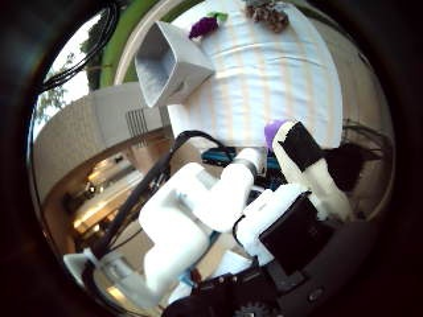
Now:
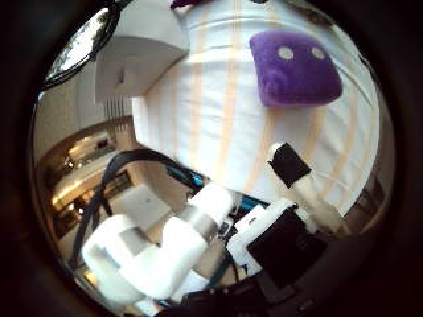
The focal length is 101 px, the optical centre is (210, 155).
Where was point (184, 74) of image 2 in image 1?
[215, 84]
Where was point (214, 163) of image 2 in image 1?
[244, 129]
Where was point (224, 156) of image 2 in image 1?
[248, 123]
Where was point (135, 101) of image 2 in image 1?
[172, 108]
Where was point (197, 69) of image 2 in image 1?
[223, 80]
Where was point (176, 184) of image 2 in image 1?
hidden
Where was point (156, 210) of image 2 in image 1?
hidden
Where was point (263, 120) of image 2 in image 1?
[263, 98]
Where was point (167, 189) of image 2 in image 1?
hidden
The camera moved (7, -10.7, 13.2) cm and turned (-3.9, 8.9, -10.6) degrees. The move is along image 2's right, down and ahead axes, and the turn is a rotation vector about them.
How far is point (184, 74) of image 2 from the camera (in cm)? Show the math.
In image 1: (215, 84)
Lens distortion: too large to triangulate
Depth ~ 15.8 cm
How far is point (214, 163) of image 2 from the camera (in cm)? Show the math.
In image 1: (244, 129)
Lens distortion: small
Corrected for the turn = (244, 129) rotated by (3.9, -8.9, 10.6) degrees = (232, 128)
Disparity in y = 128 - 163 = -35 px
Pixels from centre = 128 - 155 = -27 px
Depth = (focal length * move down - pixels from centre * move ahead) / disparity = (101 * (-10.7) - (-27) * 13.2) / (-35) = (-1080.7 - (-356.4)) / (-35) = -724.3 / (-35) = 20.7 cm
